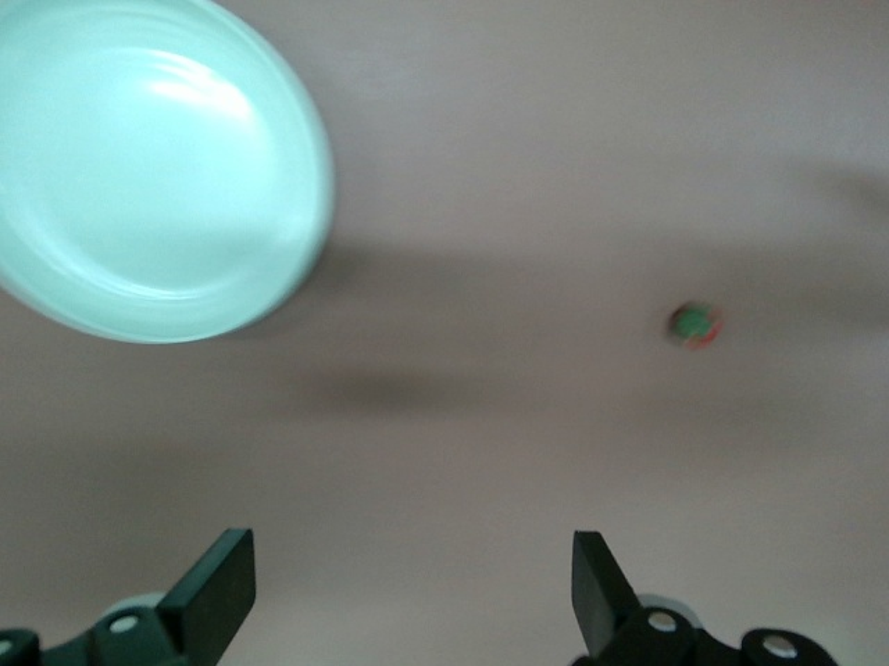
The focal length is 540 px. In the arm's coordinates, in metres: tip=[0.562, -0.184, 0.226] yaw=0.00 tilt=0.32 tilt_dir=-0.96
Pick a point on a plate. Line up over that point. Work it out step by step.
Plate: at (168, 167)
Spot straight below the gripper: (371, 318)
Gap right in the picture: about -0.113 m
Gap up in the picture: about 0.104 m
Picture right, in the arm's axes = (cos(yaw), sin(yaw)) = (cos(0.00), sin(0.00)) = (1.000, 0.000)
Picture up, in the arm's axes = (-sin(yaw), cos(yaw)) = (0.000, 1.000)
Move = gap right * picture right + gap up * picture up = -0.113 * (1.000, 0.000) + 0.104 * (0.000, 1.000) = (-0.113, 0.104) m
New position = tip + move = (0.562, -0.184) + (-0.113, 0.104) = (0.449, -0.080) m
Distance to move = sqrt((-0.113)^2 + 0.104^2) = 0.154 m
Lined up before the move (within 0.02 m)? 0.154 >= 0.02, so no
